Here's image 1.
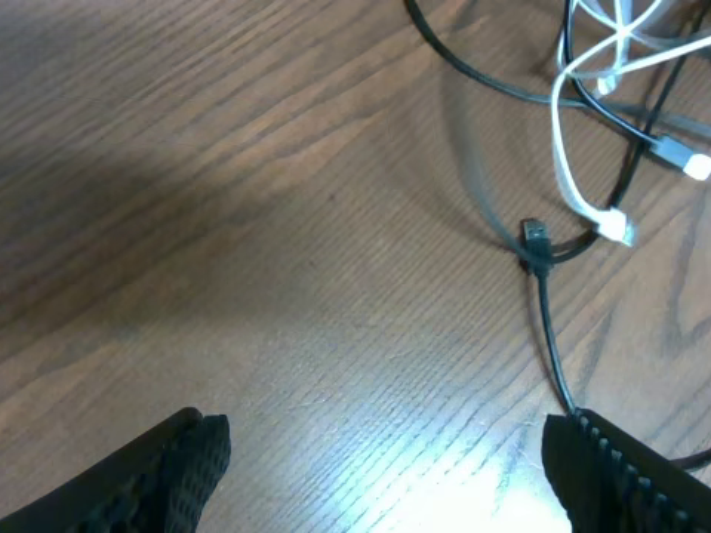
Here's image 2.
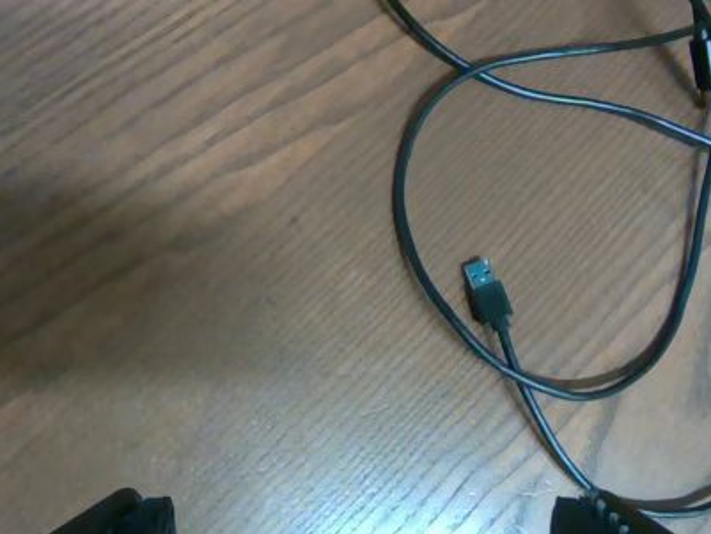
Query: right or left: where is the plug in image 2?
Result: Right
